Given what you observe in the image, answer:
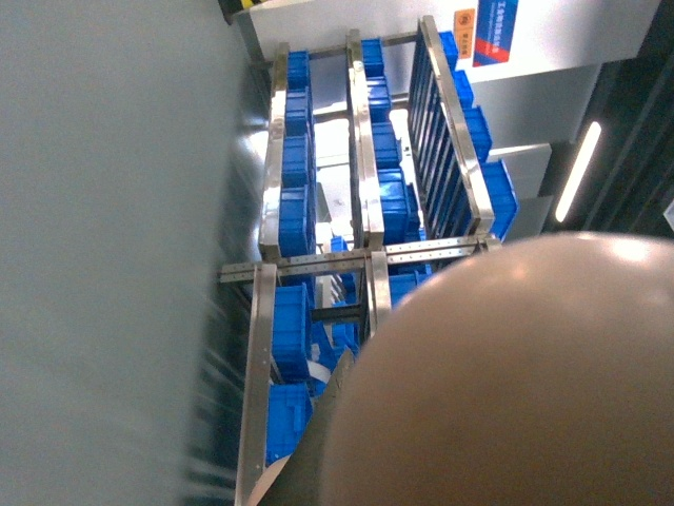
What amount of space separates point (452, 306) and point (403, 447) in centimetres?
2.3

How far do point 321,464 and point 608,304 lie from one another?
0.190ft

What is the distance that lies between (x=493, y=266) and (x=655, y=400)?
2.9 centimetres

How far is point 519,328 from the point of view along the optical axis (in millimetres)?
63

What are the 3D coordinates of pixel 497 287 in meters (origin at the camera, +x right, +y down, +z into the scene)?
(0.025, 0.004, 0.069)

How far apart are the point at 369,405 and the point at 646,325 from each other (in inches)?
1.68

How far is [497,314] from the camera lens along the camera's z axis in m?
0.066

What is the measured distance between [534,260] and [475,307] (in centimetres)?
1.3

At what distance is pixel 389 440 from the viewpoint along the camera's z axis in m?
0.064

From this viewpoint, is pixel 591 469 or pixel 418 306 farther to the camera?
pixel 418 306

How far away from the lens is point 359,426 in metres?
0.070

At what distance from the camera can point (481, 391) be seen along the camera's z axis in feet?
0.199

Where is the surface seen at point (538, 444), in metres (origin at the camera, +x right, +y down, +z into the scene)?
(0.026, 0.024, 0.056)

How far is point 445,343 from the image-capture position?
0.066 metres

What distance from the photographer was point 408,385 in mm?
66

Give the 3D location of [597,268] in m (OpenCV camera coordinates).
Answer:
(0.040, 0.001, 0.066)

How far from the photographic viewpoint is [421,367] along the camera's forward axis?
2.62 inches

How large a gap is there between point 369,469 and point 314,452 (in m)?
0.025

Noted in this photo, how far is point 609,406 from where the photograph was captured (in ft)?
0.182
